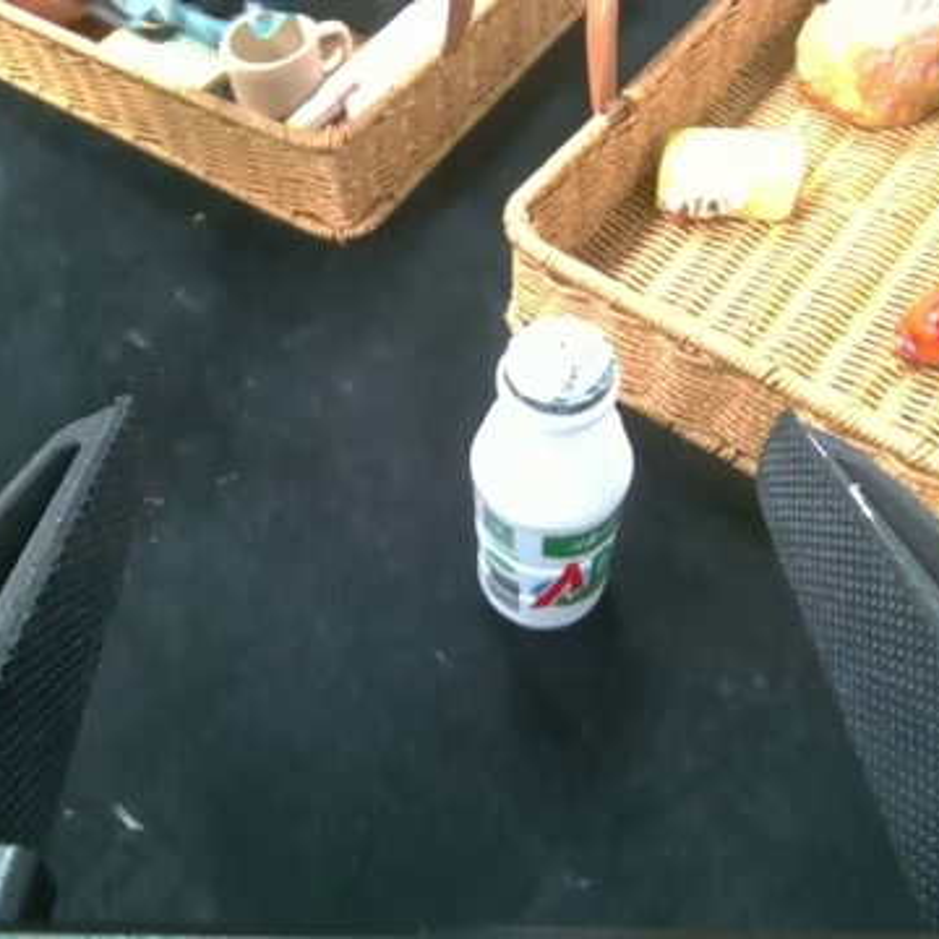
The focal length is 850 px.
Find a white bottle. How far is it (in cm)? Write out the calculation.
Position in the image: (554, 452)
Edges: (473, 473), (629, 473)
Apparent span = 629 - 473 = 156 px
Actual span ~ 4.8 cm
Depth = focal length * actual span / apparent span = 850 * 4.8 / 156 = 26.2 cm
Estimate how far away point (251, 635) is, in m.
0.36
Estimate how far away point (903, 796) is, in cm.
9.1
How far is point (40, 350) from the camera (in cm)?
45.2
